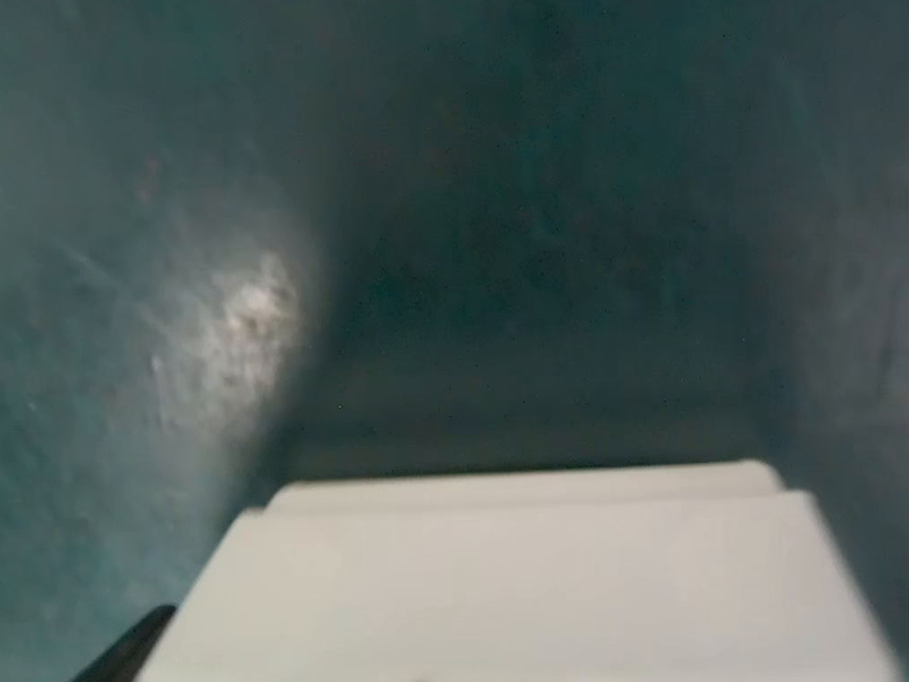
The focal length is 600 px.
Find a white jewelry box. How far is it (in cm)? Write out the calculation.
Pixel: (522, 612)
Opposite edges: (151, 655), (893, 655)
Size in the image = 893 − 151 = 742 px
Physical size ≈ 8.0 cm
Depth = focal length × physical size ÷ size in the image = 600 × 8.0 ÷ 742 = 6.5 cm
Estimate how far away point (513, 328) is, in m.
0.081
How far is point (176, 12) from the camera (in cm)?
7.0
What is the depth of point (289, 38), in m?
0.070
